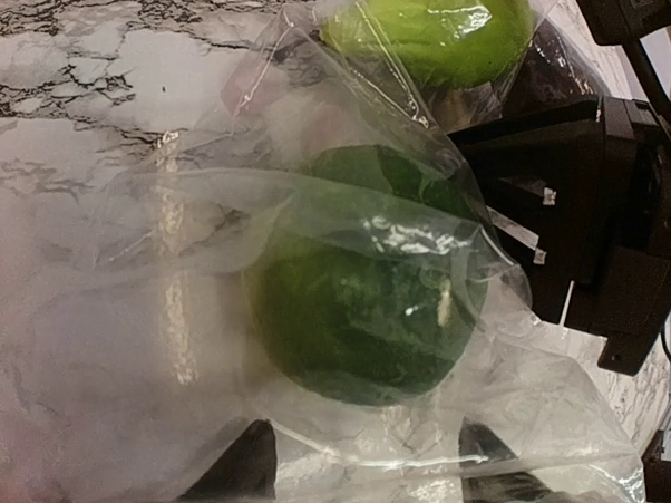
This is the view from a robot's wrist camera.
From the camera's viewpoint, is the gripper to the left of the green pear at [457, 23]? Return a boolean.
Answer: True
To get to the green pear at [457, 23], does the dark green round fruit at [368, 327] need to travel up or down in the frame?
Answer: Up
